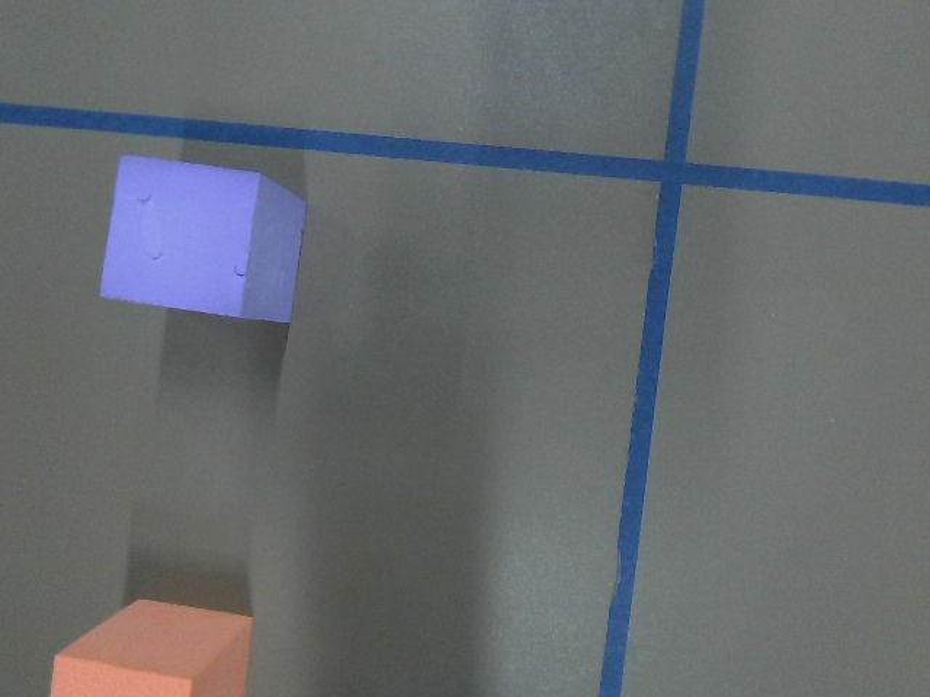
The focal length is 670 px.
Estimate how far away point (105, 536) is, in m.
0.341
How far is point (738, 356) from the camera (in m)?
0.318
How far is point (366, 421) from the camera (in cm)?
33.1
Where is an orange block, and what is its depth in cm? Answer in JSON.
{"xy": [156, 649], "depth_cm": 28.5}
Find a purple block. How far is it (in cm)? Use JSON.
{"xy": [205, 238], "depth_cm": 27.1}
